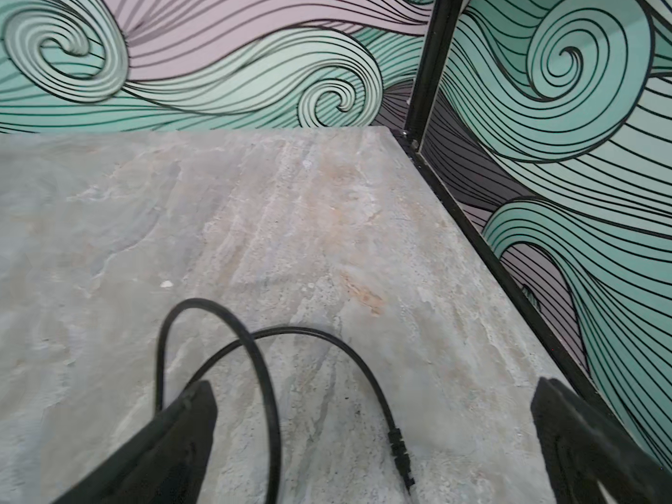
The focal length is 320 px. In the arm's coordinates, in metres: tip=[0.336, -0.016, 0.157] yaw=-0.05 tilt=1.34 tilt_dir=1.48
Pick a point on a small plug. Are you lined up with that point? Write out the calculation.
Small plug: pixel (400, 457)
Where the gripper would land if it went straight down: below the image
Gap right in the image ~ 0.047 m
Gap up in the image ~ 0.025 m
Image right, in the arm's axes = (cos(yaw), sin(yaw)) = (cos(-0.05), sin(-0.05)) = (0.999, -0.050)
Image up, in the arm's axes = (-sin(yaw), cos(yaw)) = (0.050, 0.999)
Move = gap right * image right + gap up * image up = 0.047 * (0.999, -0.050) + 0.025 * (0.050, 0.999) = (0.048, 0.023) m
Goal = tip + move = (0.336, -0.016) + (0.048, 0.023) = (0.384, 0.007) m
Length of the move = sqrt(0.048**2 + 0.023**2) = 0.053 m
Lined up (within 0.02 m)? 0.053 >= 0.02, so no
